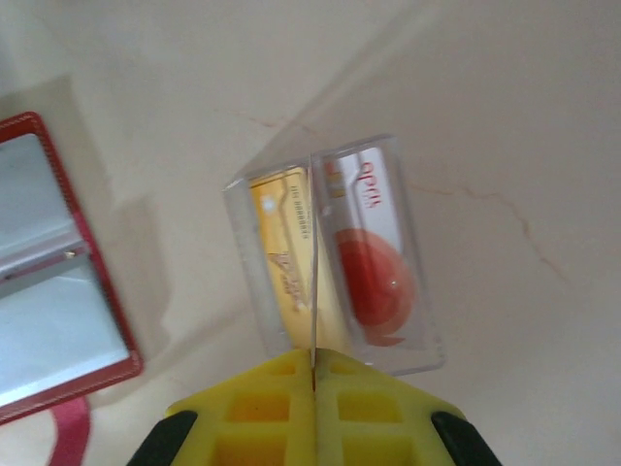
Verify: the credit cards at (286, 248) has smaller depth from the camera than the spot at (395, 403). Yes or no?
no
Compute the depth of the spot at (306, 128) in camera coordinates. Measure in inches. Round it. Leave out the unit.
8
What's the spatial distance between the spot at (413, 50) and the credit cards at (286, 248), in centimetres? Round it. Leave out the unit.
13
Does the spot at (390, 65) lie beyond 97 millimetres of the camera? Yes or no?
yes
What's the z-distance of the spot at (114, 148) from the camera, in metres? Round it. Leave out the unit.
0.21
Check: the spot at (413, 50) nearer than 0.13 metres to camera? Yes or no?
no
